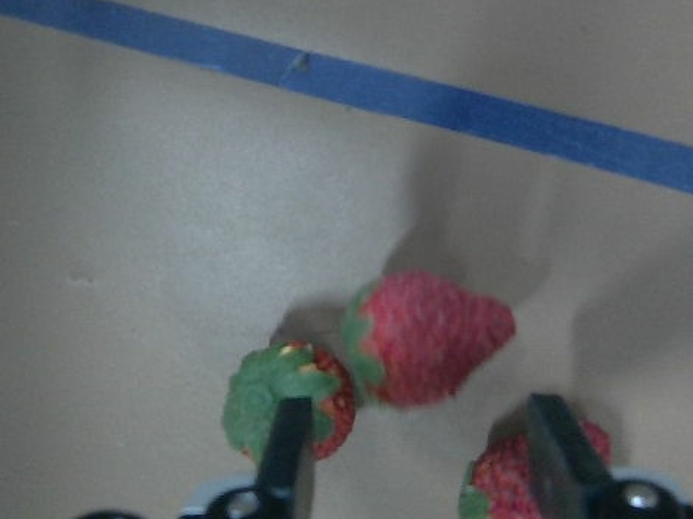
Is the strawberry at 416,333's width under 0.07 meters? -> Yes.
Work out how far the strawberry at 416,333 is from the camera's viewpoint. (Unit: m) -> 0.156 meters.
